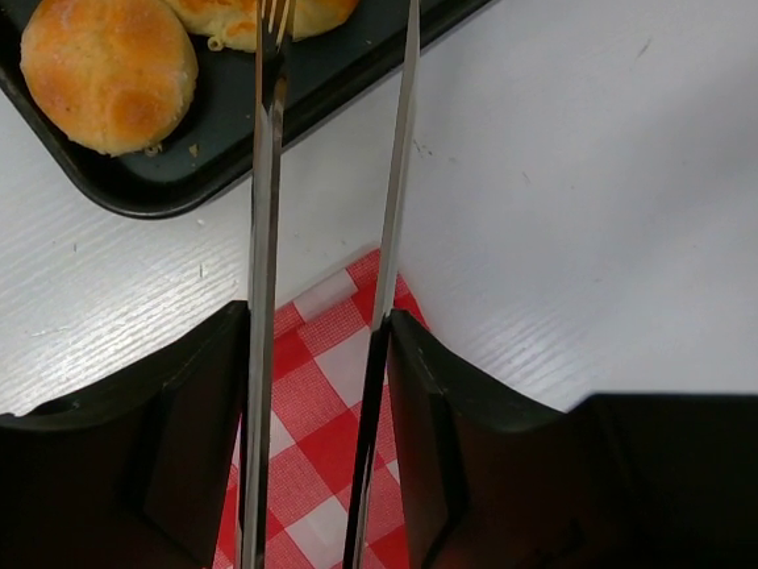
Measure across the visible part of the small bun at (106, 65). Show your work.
Physical size: about 6.3 cm
Edge pixels: (52, 120), (165, 7)
Size in pixels = sqrt((165 - 52)^2 + (120 - 7)^2) = 160 px
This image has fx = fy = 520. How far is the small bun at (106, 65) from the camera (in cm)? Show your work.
Depth = focal length * physical size / size in pixels = 520 * 6.3 / 160 = 20.5 cm
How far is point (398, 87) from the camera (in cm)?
24.0
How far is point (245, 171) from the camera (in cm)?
22.0
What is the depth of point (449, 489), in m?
0.064
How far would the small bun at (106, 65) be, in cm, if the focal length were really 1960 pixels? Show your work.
Depth = focal length * physical size / size in pixels = 1960 * 6.3 / 160 = 77.2 cm
